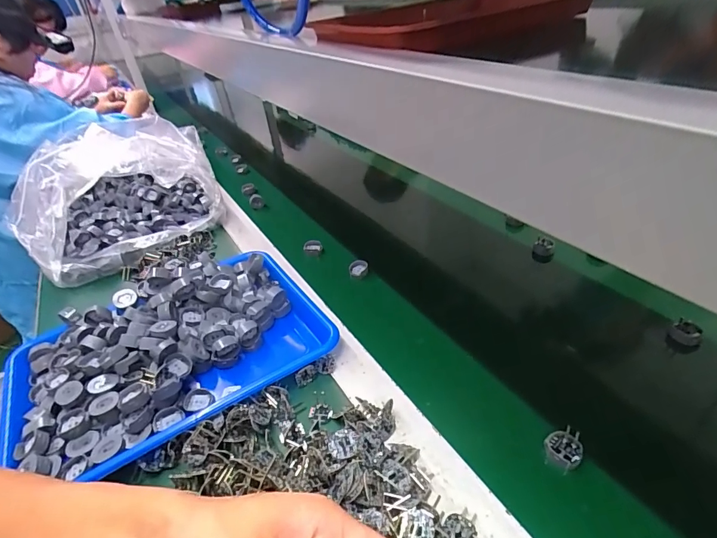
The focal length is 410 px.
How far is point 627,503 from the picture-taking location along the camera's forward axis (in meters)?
0.319

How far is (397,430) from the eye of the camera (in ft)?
1.258

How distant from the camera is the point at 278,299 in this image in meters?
0.509

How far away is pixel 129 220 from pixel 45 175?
15.9 cm

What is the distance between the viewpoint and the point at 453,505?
0.327m

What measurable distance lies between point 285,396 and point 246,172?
672 mm

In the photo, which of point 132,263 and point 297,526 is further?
point 132,263

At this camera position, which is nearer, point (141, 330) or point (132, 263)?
point (141, 330)

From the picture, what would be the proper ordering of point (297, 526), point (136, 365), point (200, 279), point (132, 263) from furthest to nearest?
point (132, 263) → point (200, 279) → point (136, 365) → point (297, 526)

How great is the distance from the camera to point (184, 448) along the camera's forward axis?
36.8 cm

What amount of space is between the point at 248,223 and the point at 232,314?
10.41 inches

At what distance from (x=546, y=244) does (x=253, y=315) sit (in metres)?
0.422

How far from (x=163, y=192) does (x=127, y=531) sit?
0.637 metres

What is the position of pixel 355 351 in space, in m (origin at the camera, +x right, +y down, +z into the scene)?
(-0.004, 0.094, 0.470)

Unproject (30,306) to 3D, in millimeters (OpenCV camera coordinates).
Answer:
(-890, 101, 1109)

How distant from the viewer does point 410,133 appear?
38.9 centimetres

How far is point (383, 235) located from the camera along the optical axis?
1.435 metres

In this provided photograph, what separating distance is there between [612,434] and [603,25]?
0.621 m

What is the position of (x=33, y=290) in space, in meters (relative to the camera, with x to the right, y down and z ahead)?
(-0.858, 0.056, 1.077)

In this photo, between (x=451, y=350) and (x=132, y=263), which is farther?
(x=132, y=263)

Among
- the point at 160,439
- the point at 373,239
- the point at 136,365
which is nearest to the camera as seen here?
the point at 160,439

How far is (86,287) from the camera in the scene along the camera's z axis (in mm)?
631

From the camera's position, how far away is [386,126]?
389 mm
